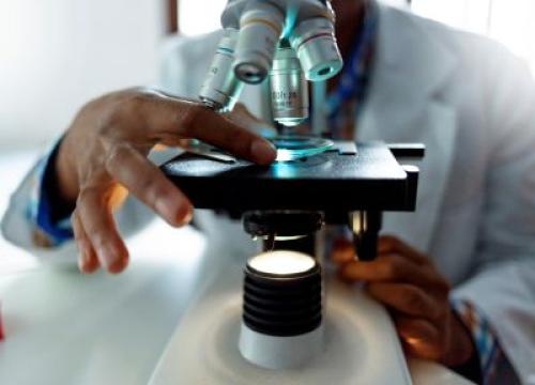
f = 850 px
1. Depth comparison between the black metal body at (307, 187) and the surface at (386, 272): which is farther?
the surface at (386, 272)
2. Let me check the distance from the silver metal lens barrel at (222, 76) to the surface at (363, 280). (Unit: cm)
19.1 centimetres
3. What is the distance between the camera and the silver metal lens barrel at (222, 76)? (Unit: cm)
43.0 centimetres
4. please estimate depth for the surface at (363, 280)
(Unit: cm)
55.5 centimetres
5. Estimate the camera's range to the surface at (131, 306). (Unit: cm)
58.8 centimetres
